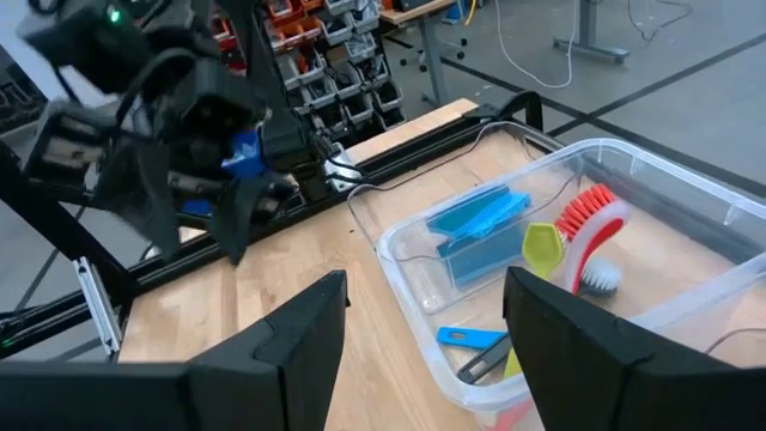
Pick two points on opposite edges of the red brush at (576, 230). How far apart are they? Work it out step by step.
Actual size ~ 4.5 cm
Edges: (559, 218), (598, 246)
Size in pixels = sqrt((598 - 559)**2 + (246 - 218)**2) = 48 px
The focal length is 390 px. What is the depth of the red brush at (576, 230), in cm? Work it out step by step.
Depth = focal length * actual size / size in pixels = 390 * 4.5 / 48 = 36.6 cm
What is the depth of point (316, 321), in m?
0.07
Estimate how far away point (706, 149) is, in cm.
175.0
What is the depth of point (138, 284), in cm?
65.2
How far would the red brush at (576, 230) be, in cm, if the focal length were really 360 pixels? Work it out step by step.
Depth = focal length * actual size / size in pixels = 360 * 4.5 / 48 = 33.8 cm
